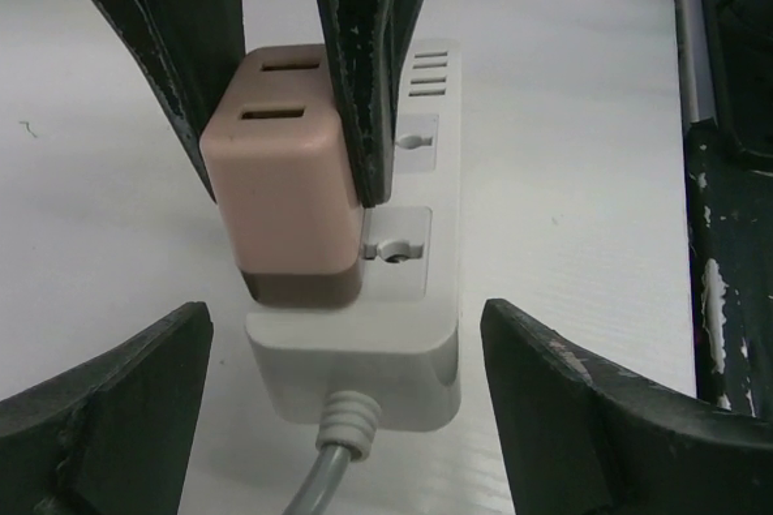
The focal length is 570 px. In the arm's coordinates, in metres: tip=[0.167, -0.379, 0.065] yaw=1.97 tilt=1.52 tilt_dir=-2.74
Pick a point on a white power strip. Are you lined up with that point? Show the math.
White power strip: at (374, 347)
Where the gripper would land if lowered vertically: (347, 312)
Error right in the picture ≈ 0.008 m
Error up in the picture ≈ -0.022 m
Picture right, in the arm's axes = (cos(yaw), sin(yaw)) = (cos(1.97), sin(1.97)) = (-0.389, 0.921)
Picture up, in the arm's axes = (-sin(yaw), cos(yaw)) = (-0.921, -0.389)
Move = error right · picture right + error up · picture up = 0.008 · (-0.389, 0.921) + (-0.022) · (-0.921, -0.389) = (0.017, 0.016) m
Goal = tip + move = (0.167, -0.379) + (0.017, 0.016) = (0.184, -0.363) m
Distance to move = √(0.017² + 0.016²) = 0.023 m
Lined up (within 0.02 m)? 0.023 ≥ 0.02, so no
